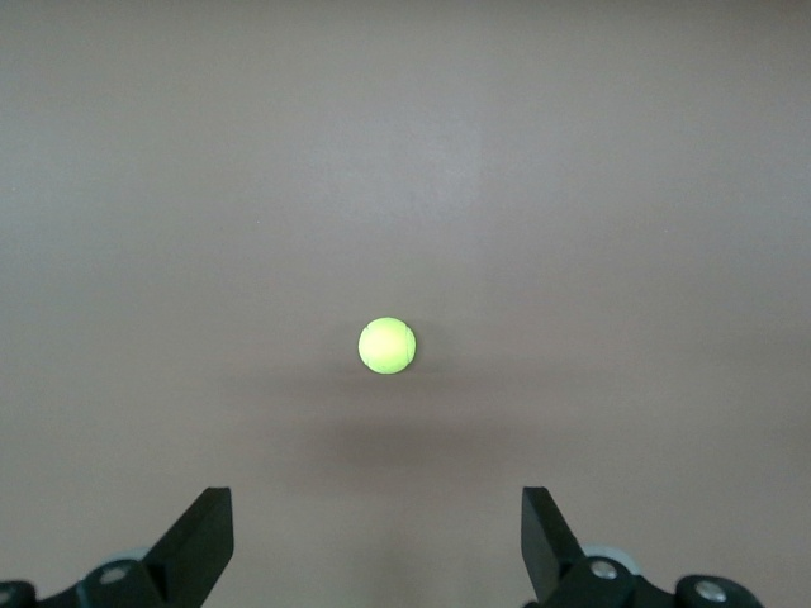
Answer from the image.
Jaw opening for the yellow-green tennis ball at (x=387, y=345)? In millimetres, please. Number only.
64
